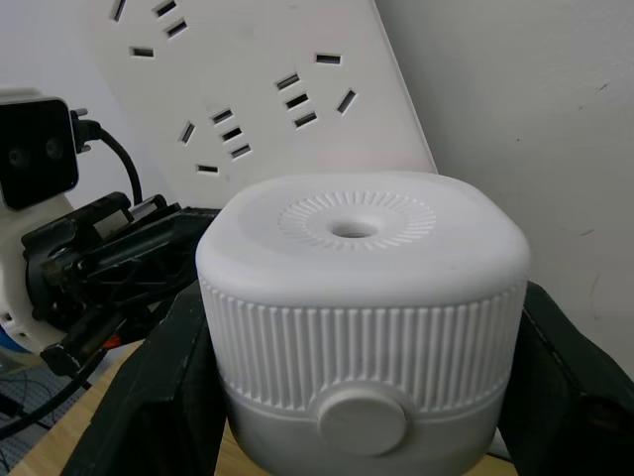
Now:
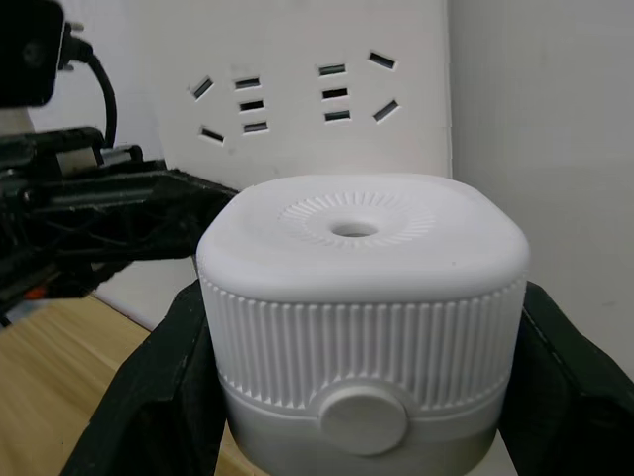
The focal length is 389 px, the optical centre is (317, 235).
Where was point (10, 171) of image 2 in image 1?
[63, 249]
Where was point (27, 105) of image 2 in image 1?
[62, 191]
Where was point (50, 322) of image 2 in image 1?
hidden
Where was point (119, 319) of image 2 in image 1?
hidden
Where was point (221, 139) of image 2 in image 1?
[216, 170]
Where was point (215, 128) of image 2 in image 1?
[208, 162]
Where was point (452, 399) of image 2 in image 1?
on the gripper
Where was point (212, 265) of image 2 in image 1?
on the gripper
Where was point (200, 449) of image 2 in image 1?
on the gripper
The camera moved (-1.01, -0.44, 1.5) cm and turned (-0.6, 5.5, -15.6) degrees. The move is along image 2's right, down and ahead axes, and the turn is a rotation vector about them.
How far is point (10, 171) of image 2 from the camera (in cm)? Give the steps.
Match in image 1: (63, 249)
Lens distortion: small
With the camera's turn undone = (63, 249) rotated by (0.6, -5.5, 15.6) degrees = (13, 167)
Disparity in y = 167 - 171 = -4 px, too small to triangulate
Depth ≈ 11.3 cm
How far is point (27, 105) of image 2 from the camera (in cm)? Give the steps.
Match in image 1: (62, 191)
Lens distortion: small
With the camera's turn undone = (62, 191) rotated by (0.6, -5.5, 15.6) degrees = (29, 107)
Disparity in x = 29 - 27 = 2 px, too small to triangulate
Depth ≈ 13.1 cm
